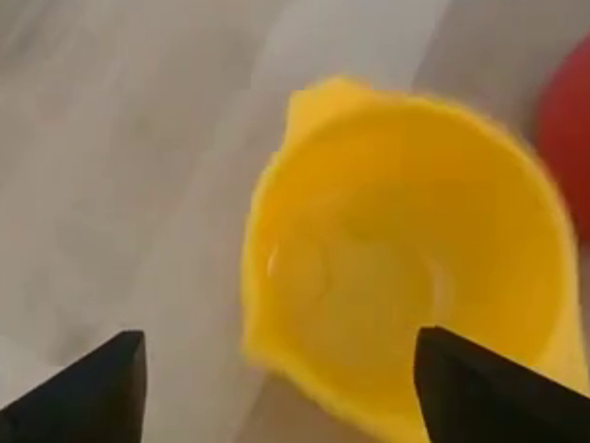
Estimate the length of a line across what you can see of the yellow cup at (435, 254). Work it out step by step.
True span ≈ 7.7 cm
Edge pixels: (329, 413), (514, 137)
Apparent span = √((514 - 329)² + (413 - 137)²) = 332 px
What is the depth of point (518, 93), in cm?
20.1
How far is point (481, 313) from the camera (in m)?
0.16
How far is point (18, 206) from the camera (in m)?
0.18
